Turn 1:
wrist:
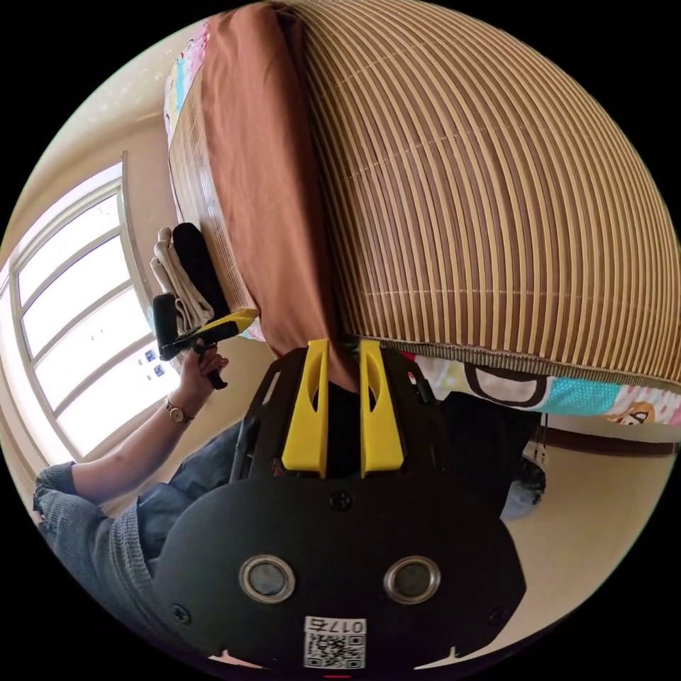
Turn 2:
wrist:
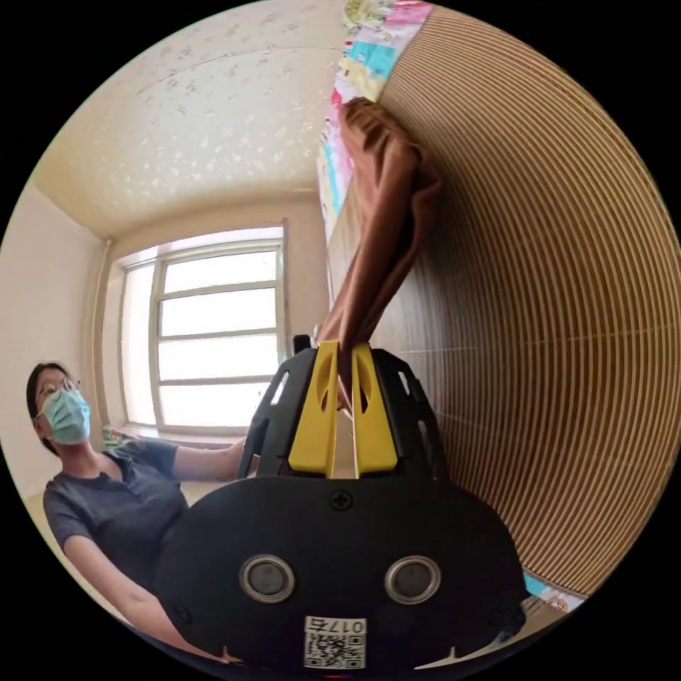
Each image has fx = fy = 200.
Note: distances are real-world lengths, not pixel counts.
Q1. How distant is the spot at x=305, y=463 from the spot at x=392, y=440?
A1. 1.3 in

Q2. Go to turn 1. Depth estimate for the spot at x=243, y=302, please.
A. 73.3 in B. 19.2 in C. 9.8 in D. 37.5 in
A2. B

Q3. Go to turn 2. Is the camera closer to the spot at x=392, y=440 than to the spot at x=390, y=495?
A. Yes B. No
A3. B

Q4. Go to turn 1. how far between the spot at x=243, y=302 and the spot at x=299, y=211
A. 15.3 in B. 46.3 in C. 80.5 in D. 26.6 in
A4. A

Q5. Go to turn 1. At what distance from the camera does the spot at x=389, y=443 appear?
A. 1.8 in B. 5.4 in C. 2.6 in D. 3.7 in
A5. C

